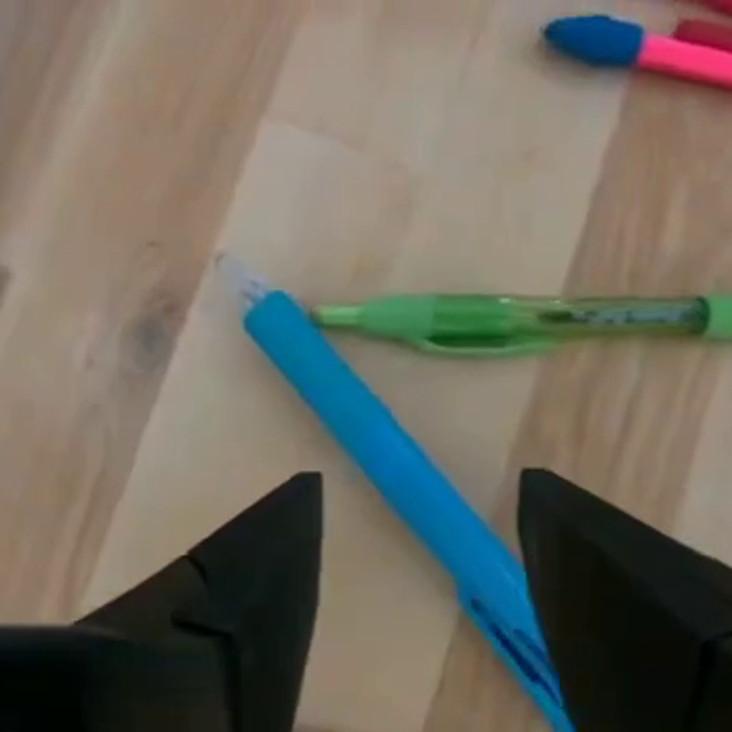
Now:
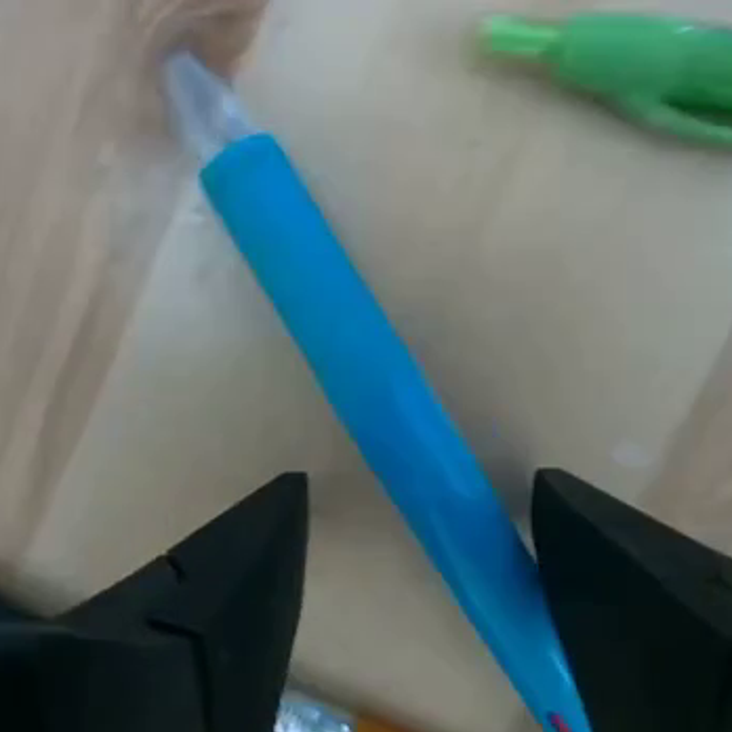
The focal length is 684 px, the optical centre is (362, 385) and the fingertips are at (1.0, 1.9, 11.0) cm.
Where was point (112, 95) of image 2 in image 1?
[103, 358]
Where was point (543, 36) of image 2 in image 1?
[352, 312]
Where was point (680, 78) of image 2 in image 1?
[432, 323]
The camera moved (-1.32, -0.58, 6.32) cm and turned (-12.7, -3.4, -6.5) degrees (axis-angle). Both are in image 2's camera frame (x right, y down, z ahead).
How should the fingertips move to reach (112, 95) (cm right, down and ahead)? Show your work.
Match in image 1: (103, 358)
Lens distortion: small
Corrected for the turn = (103, 358) rotated by (12.7, 3.4, 6.5) degrees = (153, 177)
Disparity in y = 177 − 95 = 82 px
Pixels from centre = 177 − 385 = -208 px
Depth = (focal length × move down − pixels from centre × move ahead) / disparity = (684 × (-0.58) − (-208) × 6.32) / 82 = (-396.72 − (-1314.56)) / 82 = 917.84 / 82 = 11.2 cm
Right of the camera = (x − centre x) × depth / focal length = (112 − 362) × 11.2 / 684 = -4.1 cm
Down from the camera = (y − centre y) × depth / focal length = (95 − 385) × 11.2 / 684 = -4.7 cm
Offset = (right, down, depth) − fingertips = (-4.1, -4.7, 11.2) − (1.0, 1.9, 11.0) = (-5.1, -6.6, 0.2) cm
Between the fingers? no
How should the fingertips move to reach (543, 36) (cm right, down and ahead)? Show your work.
Match in image 1: (352, 312)
Lens distortion: small
Corrected for the turn = (352, 312) rotated by (12.7, 3.4, 6.5) degrees = (411, 154)
Disparity in x = 411 − 543 = -132 px
Pixels from centre = 411 − 362 = 49 px
Depth = (focal length × move right − pixels from centre × move ahead) / disparity = (684 × (-1.32) − 49 × 6.32) / (-132) = (-902.88 − 309.68) / (-132) = -1212.56 / (-132) = 9.2 cm
Right of the camera = (x − centre x) × depth / focal length = (543 − 362) × 9.2 / 684 = 2.4 cm
Down from the camera = (y − centre y) × depth / focal length = (36 − 385) × 9.2 / 684 = -4.7 cm
Offset = (right, down, depth) − fingertips = (2.4, -4.7, 9.2) − (1.0, 1.9, 11.0) = (1.4, -6.6, -1.8) cm
Between the fingers? no
